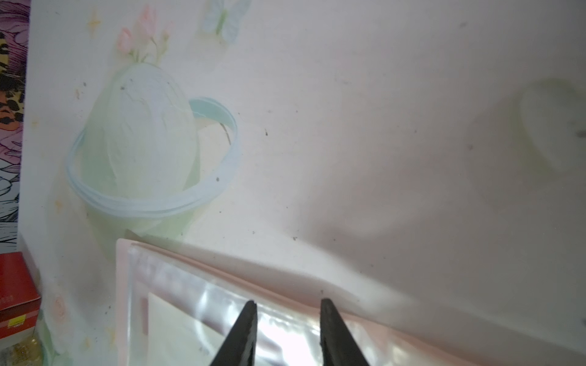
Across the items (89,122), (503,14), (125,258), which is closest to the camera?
(503,14)

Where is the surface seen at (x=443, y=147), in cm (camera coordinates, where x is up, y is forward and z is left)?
(1.9, 9.6, -7.3)

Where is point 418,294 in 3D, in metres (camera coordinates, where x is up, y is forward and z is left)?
(-0.047, 0.100, -0.064)

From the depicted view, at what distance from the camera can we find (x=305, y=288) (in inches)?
4.93

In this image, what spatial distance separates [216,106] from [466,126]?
151 mm

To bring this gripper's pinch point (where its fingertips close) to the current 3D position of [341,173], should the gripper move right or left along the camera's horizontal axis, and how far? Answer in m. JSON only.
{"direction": "right", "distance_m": 0.030}

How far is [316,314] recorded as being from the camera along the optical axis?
0.12 meters

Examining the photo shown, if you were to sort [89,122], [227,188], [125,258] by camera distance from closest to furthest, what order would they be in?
[227,188], [125,258], [89,122]

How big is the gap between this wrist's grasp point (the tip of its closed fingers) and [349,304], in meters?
0.04

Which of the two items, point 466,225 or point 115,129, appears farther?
point 115,129

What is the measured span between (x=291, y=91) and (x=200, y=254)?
132 mm

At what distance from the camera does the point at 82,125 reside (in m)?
0.24

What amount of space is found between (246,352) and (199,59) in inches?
7.13

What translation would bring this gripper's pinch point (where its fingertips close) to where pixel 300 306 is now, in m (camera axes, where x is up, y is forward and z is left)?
(-0.015, 0.031, -0.007)

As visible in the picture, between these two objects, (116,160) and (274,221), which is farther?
(116,160)

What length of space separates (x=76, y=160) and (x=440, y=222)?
363mm

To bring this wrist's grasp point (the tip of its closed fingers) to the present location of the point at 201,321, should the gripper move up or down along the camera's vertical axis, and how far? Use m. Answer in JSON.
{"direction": "down", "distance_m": 0.042}

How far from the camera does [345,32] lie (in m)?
0.11

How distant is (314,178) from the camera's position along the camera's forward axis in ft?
0.40

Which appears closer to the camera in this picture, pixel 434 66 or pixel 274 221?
pixel 434 66

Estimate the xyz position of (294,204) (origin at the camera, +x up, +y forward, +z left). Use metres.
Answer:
(-0.008, 0.128, -0.004)

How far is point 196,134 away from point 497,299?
0.20m

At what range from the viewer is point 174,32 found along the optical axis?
171 mm

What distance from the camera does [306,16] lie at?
0.12 metres

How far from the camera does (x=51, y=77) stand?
0.27 metres

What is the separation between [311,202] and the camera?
12.4cm

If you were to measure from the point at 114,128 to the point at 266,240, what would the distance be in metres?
0.20
